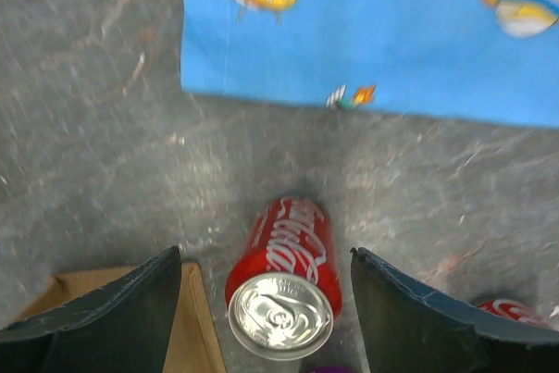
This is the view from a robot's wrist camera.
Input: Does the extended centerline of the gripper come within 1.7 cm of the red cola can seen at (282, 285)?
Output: No.
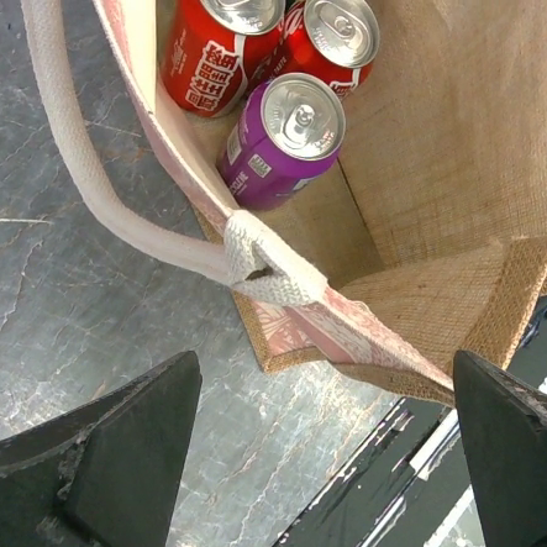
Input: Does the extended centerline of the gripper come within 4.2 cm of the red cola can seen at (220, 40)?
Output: No.
